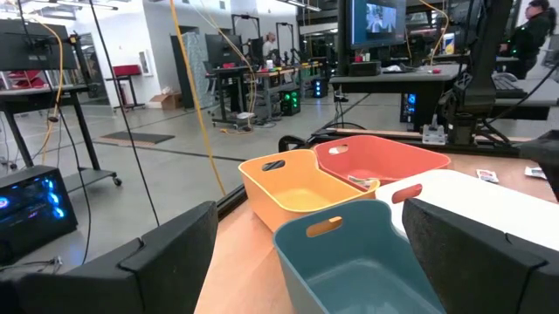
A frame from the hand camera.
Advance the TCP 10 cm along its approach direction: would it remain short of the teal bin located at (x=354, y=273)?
Yes
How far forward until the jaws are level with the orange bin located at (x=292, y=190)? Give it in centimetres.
39.3 cm
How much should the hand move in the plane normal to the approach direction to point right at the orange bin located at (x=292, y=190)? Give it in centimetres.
Right: 0.8 cm, then down: 18.5 cm
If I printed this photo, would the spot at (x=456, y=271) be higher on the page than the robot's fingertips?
No
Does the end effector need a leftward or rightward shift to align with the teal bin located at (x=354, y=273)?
Right
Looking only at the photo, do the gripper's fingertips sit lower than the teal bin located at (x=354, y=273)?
No
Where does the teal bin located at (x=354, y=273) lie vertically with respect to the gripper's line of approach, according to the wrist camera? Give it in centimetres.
Down: 18.5 cm
